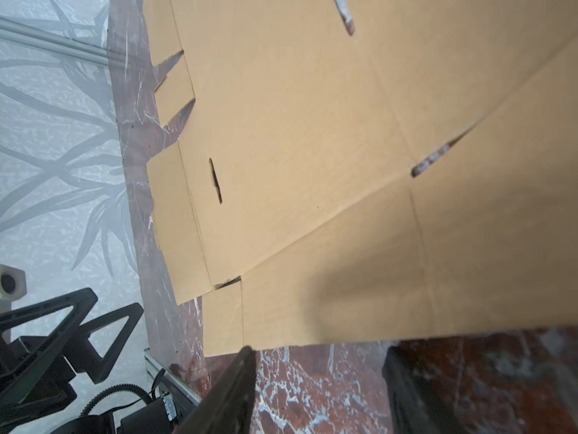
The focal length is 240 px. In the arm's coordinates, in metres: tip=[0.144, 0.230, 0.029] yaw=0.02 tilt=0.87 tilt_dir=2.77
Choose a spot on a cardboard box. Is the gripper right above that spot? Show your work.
Cardboard box: at (534, 94)
Going straight down, the gripper lands at: (347, 339)
Offset right in the picture ≈ 0.051 m
Offset up in the picture ≈ 0.085 m
Picture right, in the arm's axes = (cos(yaw), sin(yaw)) = (cos(0.02), sin(0.02)) = (1.000, 0.020)
Picture up, in the arm's axes = (-sin(yaw), cos(yaw)) = (-0.020, 1.000)
Move = offset right × picture right + offset up × picture up = 0.051 × (1.000, 0.020) + 0.085 × (-0.020, 1.000) = (0.049, 0.086) m
New position = tip + move = (0.144, 0.230) + (0.049, 0.086) = (0.193, 0.316) m
Length of the move = √(0.049² + 0.086²) = 0.099 m
Lined up (within 0.02 m)? 0.099 ≥ 0.02, so no
